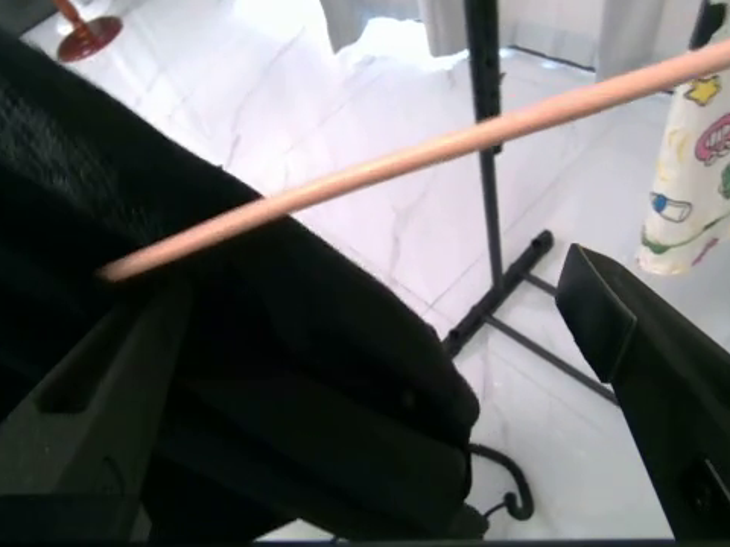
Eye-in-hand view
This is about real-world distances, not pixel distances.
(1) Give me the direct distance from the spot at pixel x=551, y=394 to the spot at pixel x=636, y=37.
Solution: 99.2 cm
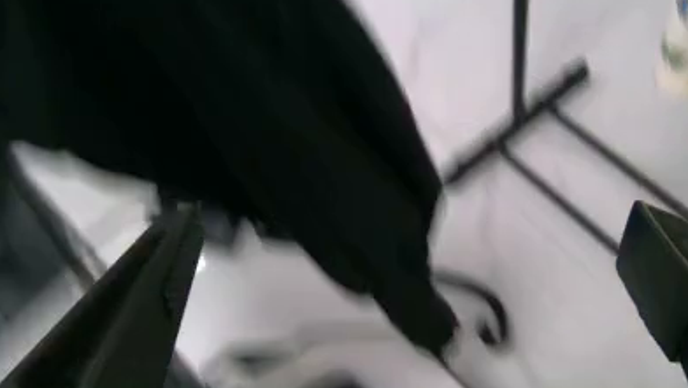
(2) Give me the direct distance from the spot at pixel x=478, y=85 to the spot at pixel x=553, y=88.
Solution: 16.8 cm
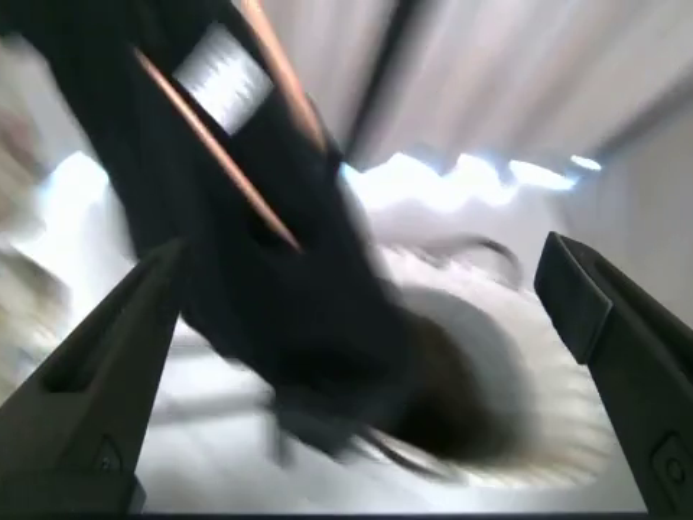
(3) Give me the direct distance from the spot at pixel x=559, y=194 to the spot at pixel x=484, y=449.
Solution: 92.7 cm
